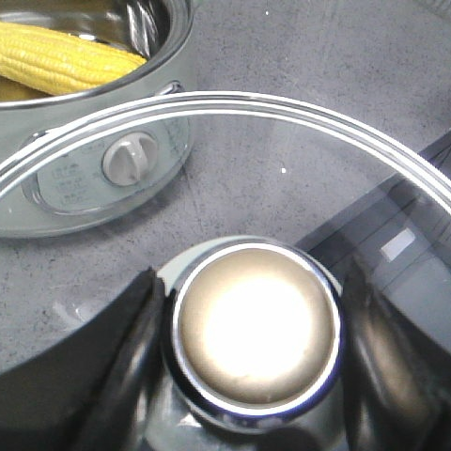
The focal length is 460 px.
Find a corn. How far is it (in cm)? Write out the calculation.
Position in the image: (56, 63)
Endpoints: (39, 91), (56, 31)
Size in the image = √((56 − 39)² + (91 − 31)²) = 62 px
Actual size ≈ 5.0 cm
Distance from the camera = focal length × actual size ÷ size in the image = 460 × 5.0 ÷ 62 = 37.1 cm
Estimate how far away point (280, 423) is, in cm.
9.4
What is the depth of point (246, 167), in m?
0.438
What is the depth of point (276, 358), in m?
0.100
